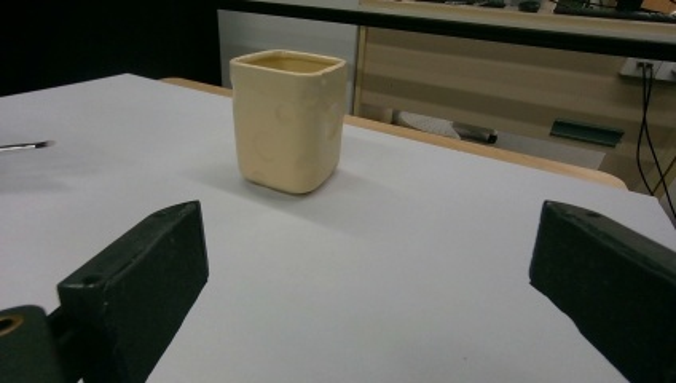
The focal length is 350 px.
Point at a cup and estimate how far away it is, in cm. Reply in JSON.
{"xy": [289, 83], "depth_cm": 25.7}
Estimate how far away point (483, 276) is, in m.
0.24
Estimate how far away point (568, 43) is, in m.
0.91
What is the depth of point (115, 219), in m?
0.27
